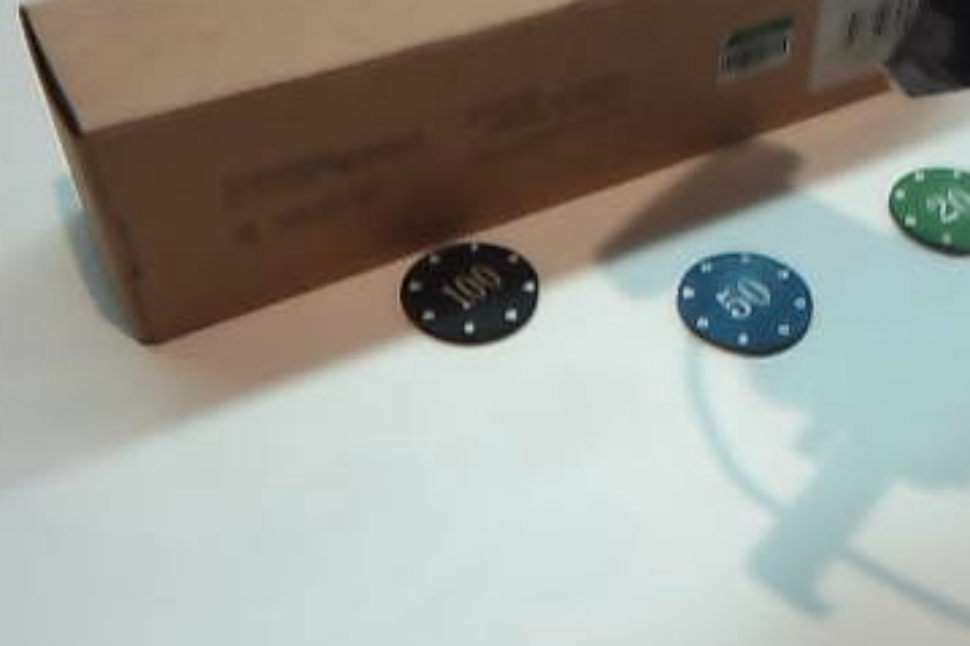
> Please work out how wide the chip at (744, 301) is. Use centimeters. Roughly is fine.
I'd say 4 centimeters.
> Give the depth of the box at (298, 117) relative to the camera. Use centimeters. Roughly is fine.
Roughly 31 centimeters from the viewpoint.
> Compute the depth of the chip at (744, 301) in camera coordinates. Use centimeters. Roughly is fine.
Approximately 35 centimeters.
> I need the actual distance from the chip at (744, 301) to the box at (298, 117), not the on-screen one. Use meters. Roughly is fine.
The distance is about 0.13 meters.
